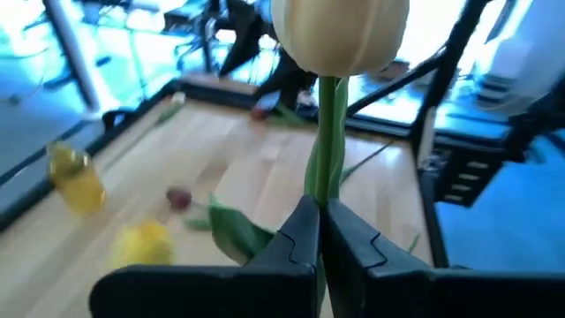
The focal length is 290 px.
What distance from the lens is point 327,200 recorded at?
98 millimetres

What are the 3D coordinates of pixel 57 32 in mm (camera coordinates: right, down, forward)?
(-1402, -798, 1742)

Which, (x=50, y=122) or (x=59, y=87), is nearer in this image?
(x=50, y=122)

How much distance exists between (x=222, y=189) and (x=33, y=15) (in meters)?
3.887

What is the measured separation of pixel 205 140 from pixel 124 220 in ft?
0.866

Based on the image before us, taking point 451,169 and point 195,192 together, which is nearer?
point 195,192

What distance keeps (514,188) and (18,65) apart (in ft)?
13.230

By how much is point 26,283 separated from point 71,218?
0.115 metres

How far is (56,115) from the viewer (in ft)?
6.636

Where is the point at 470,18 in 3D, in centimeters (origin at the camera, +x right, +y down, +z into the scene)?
(35.8, -27.6, 54.7)

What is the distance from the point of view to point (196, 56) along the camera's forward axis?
303.0cm

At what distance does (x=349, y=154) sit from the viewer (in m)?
0.697

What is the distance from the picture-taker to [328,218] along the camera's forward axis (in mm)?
85

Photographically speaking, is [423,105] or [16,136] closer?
[423,105]

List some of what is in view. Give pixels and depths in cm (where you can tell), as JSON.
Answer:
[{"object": "leaf", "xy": [239, 231]}, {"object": "cream tulip", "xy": [340, 36], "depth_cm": 7.6}]

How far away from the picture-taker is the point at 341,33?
0.248 feet

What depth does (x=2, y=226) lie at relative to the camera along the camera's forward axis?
1.509 ft

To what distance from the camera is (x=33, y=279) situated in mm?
407
